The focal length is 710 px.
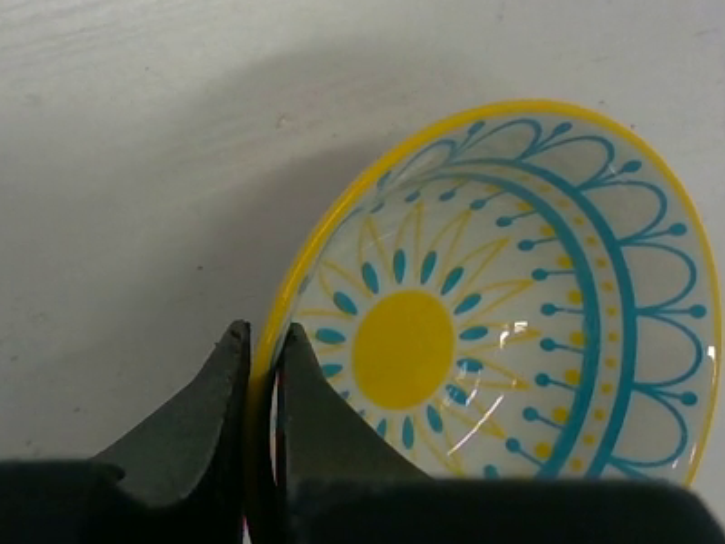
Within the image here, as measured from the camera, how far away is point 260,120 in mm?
167

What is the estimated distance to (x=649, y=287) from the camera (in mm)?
174

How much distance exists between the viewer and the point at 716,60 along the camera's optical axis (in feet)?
0.706

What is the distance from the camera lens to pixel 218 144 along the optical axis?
0.538ft

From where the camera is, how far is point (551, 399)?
0.631 feet

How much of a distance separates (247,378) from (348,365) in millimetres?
60

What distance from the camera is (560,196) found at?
0.166 meters

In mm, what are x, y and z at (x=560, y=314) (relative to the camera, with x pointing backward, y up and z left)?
(-187, -11, -51)

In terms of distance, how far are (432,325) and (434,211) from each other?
0.031 metres

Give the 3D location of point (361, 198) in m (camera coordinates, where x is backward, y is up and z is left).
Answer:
(-0.136, 0.014, 0.000)

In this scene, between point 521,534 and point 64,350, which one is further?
point 64,350

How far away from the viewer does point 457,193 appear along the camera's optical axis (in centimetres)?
16.7

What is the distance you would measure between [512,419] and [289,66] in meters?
0.109

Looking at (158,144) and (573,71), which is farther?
(573,71)

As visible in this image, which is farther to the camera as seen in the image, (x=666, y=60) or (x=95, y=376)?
(x=666, y=60)

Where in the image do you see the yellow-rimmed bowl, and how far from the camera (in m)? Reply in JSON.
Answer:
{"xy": [508, 294], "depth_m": 0.185}

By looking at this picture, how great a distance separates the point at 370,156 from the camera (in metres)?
0.180

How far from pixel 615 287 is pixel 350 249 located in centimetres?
6.7
